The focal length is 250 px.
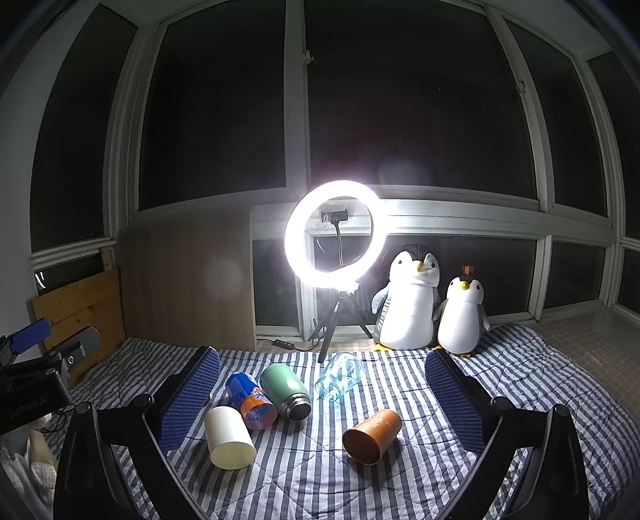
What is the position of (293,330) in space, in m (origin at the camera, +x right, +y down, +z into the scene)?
(-0.090, 0.179, 0.820)

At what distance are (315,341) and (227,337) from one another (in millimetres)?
276

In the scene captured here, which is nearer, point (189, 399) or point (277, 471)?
point (189, 399)

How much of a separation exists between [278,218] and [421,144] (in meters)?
0.518

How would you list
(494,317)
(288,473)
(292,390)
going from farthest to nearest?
1. (494,317)
2. (292,390)
3. (288,473)

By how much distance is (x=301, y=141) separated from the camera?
64.9 cm

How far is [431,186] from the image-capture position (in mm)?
692

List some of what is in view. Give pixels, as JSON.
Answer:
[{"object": "ring light", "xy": [335, 234]}]

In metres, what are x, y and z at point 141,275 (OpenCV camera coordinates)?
(-0.637, -0.009, 0.716)

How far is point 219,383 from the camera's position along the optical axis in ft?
1.752

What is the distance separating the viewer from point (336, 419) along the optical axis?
0.427 meters

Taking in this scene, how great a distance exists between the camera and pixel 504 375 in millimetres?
438

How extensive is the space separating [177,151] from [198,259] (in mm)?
420

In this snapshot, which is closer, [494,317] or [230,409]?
[230,409]

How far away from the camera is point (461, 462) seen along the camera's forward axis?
27.2 centimetres

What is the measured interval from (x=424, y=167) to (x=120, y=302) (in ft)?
3.930

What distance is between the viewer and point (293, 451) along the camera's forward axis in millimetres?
351

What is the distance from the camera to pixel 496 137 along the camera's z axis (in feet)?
2.041
